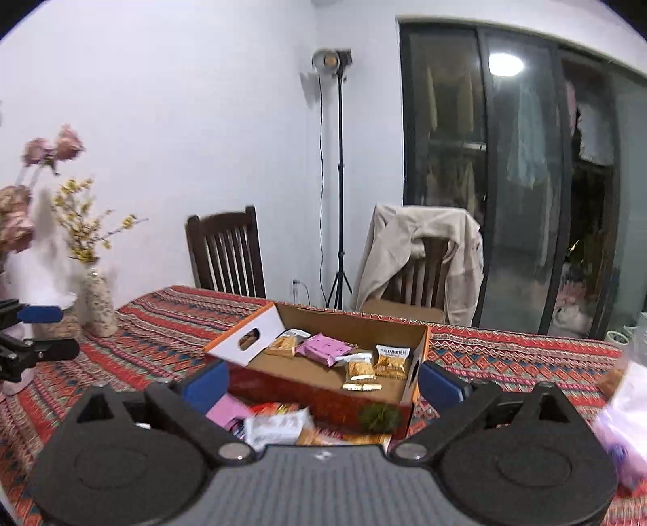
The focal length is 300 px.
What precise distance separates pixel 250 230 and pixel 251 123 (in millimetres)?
518

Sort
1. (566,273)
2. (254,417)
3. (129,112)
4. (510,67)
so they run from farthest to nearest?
1. (566,273)
2. (510,67)
3. (129,112)
4. (254,417)

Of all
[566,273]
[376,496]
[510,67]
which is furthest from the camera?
[566,273]

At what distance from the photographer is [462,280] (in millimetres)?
1206

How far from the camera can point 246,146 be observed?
4.011 feet

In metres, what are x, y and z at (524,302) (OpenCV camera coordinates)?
(1.543, 0.078, 1.957)

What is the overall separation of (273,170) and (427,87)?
1.276 metres

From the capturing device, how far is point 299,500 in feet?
0.138

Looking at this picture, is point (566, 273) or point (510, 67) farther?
point (566, 273)

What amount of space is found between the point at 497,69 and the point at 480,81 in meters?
0.187

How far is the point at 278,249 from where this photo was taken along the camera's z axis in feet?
5.183

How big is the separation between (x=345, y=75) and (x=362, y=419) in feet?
6.623

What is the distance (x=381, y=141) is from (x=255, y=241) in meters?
1.080

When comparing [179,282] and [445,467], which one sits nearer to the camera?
[445,467]

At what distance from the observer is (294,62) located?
4.685 ft

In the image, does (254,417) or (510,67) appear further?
(510,67)

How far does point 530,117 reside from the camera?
5.272ft

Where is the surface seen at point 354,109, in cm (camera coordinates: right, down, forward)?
(19.3, -118.1, 167.4)

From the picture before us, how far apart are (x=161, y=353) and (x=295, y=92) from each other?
1630 mm

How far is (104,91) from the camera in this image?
547 mm

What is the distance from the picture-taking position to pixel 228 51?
0.957 metres

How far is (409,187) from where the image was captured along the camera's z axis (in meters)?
1.865

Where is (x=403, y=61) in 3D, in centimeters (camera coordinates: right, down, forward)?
(53.5, -157.1, 155.0)
